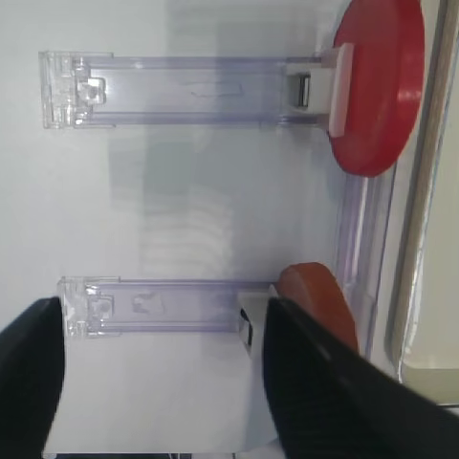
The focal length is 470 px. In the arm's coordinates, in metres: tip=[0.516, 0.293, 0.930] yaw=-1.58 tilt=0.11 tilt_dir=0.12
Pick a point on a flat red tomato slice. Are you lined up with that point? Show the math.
Flat red tomato slice: pixel (376, 86)
Spot straight below the gripper: (164, 189)
Gap right in the image: about 0.082 m
Gap up in the image: about 0.056 m
Image right, in the arm's axes = (cos(yaw), sin(yaw)) = (cos(-1.58), sin(-1.58)) = (-0.009, -1.000)
Image up, in the arm's axes = (-sin(yaw), cos(yaw)) = (1.000, -0.009)
Move = gap right * image right + gap up * image up = 0.082 * (-0.009, -1.000) + 0.056 * (1.000, -0.009) = (0.055, -0.083) m
Goal = tip + move = (0.516, 0.293) + (0.055, -0.083) = (0.571, 0.210) m
Length of the move = sqrt(0.055^2 + (-0.083)^2) = 0.100 m
Lined up (within 0.02 m)? 0.100 >= 0.02, so no
